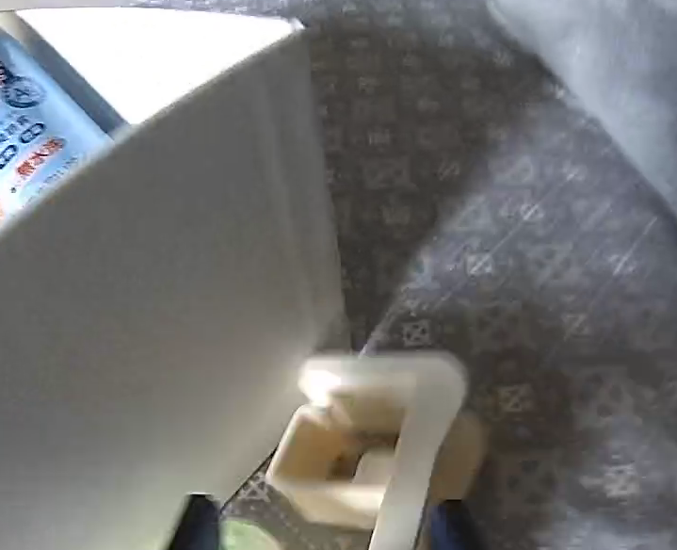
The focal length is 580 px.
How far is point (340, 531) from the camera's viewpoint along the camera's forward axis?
0.197 meters

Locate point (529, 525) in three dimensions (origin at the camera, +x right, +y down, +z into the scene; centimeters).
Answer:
(7.1, 8.9, 18.8)

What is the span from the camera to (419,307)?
265mm

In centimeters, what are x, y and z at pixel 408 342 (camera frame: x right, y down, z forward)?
(3.1, 2.9, 25.3)

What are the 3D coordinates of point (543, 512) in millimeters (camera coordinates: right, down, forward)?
(77, 85, 190)

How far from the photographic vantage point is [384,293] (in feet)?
0.899

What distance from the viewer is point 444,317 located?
10.19 inches

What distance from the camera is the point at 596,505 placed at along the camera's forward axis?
0.615 ft

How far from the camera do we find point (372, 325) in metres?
0.263

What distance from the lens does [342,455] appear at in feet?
0.673

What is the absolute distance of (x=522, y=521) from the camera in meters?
0.190

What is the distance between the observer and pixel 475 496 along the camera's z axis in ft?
0.659
